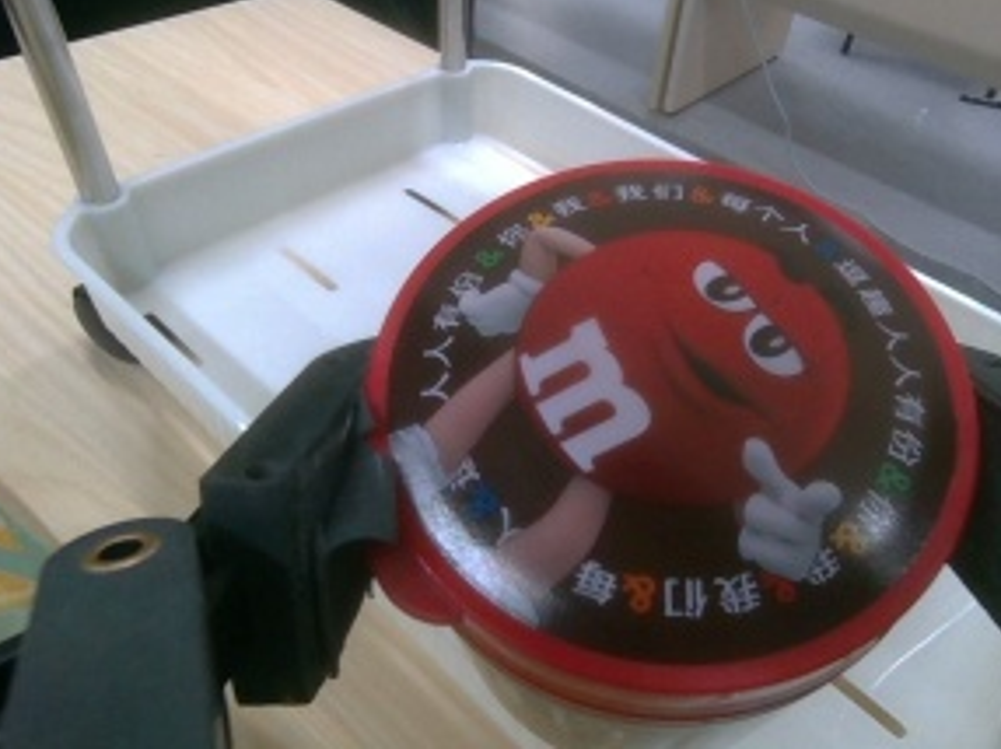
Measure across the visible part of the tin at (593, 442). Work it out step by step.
True size ~ 6.2 cm
Edge pixels: (379, 442), (974, 442)
Size in the image = 974 - 379 = 595 px
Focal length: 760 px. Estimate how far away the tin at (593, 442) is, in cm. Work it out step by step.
Distance = focal length * true size / size in the image = 760 * 6.2 / 595 = 7.9 cm
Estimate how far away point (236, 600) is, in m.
0.068
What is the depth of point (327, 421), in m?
0.076
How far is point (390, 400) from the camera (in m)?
0.082
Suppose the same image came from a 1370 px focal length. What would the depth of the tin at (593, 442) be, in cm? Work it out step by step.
Distance = focal length * true size / size in the image = 1370 * 6.2 / 595 = 14.3 cm
